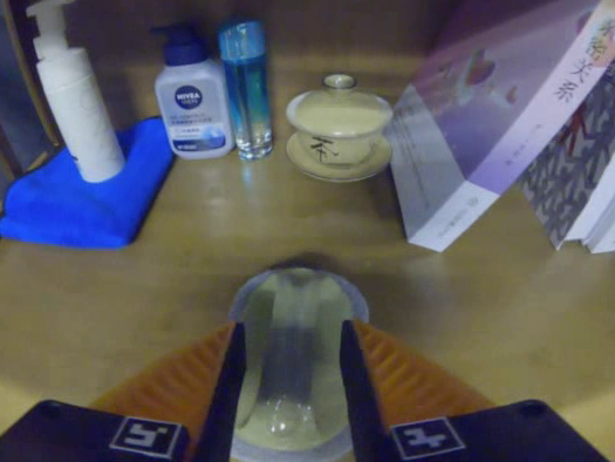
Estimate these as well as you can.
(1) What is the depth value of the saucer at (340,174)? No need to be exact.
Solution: The saucer at (340,174) sits about 0.29 meters away.
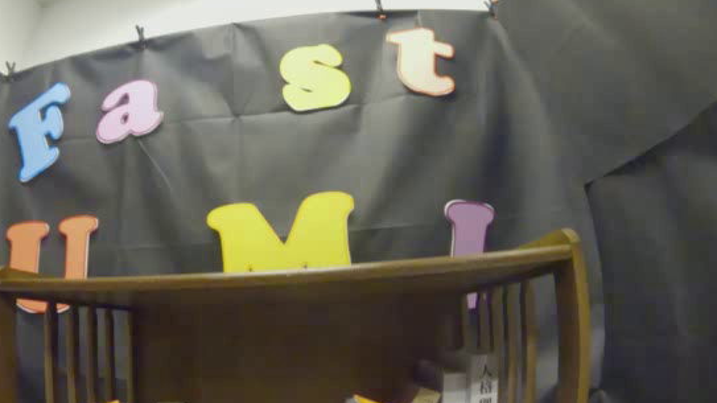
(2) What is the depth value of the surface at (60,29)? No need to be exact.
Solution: The surface at (60,29) sits about 1.80 meters away.
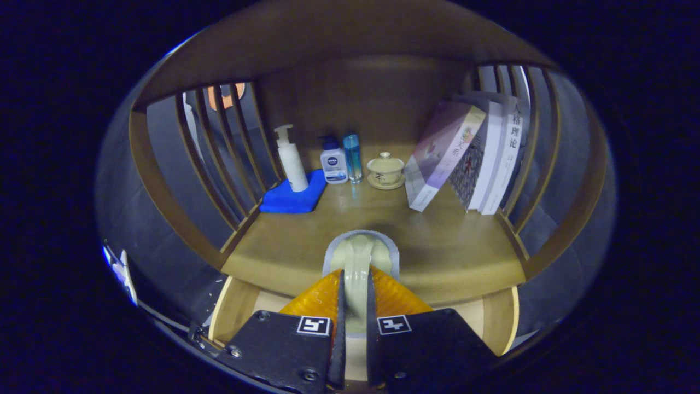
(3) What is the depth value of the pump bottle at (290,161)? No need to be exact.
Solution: The pump bottle at (290,161) sits about 0.37 meters away.
